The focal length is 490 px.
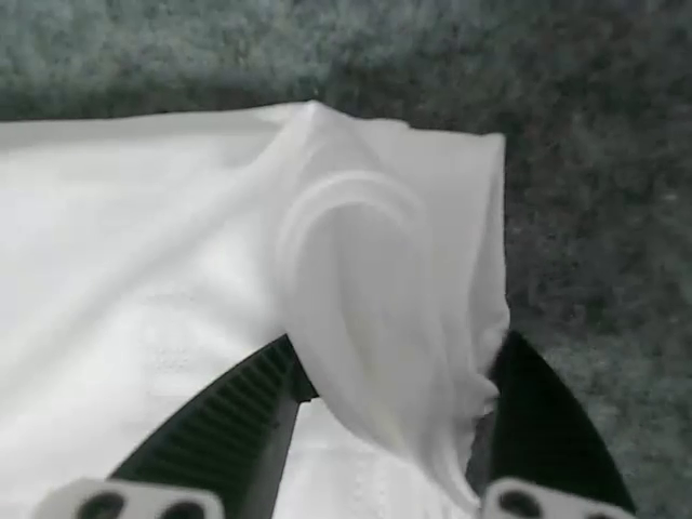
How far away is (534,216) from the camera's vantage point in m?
0.110

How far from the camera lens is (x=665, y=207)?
0.351ft

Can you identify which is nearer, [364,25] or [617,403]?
[364,25]

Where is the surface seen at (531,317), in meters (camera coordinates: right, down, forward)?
(0.045, 0.015, 0.117)

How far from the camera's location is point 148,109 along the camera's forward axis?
0.367 ft

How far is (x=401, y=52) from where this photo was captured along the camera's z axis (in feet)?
0.335

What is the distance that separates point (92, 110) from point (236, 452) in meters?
0.082

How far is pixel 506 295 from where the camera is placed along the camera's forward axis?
0.113 m

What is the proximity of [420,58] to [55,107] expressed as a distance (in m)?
0.083

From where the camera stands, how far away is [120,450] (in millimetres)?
133

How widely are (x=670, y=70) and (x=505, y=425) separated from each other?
0.254 feet

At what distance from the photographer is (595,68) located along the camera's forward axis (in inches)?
3.93

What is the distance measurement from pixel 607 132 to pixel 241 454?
9.7 cm

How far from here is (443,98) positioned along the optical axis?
4.11 inches

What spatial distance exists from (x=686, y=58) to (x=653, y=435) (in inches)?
3.57

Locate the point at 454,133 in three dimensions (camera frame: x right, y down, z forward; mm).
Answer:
(24, -26, 106)

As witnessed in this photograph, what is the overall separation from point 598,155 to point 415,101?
4.0cm

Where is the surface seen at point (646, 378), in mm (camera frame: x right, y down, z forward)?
(75, 30, 121)

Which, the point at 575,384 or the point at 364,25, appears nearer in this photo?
the point at 364,25

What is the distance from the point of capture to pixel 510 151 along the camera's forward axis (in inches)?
4.19
